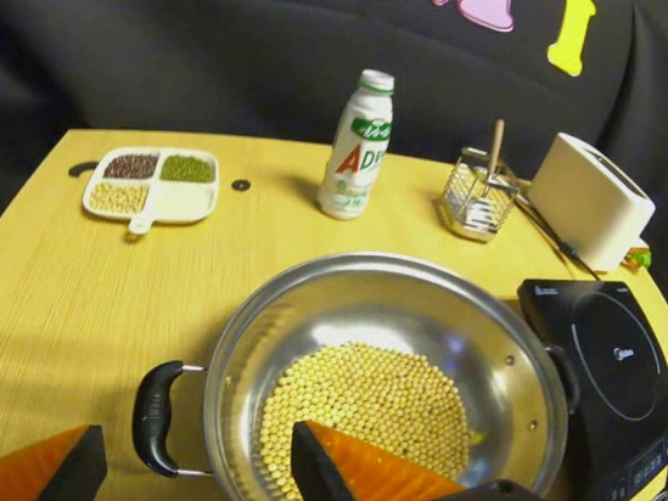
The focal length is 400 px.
### Give me the range from the camera to point (207, 127). Measure in mm. Format: JSON
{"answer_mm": 635}

### What is the depth value of point (335, 80)? Measure in mm. Format: JSON
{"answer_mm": 653}

### Estimate the camera's range to point (437, 398). Measure in mm. Format: JSON
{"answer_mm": 317}

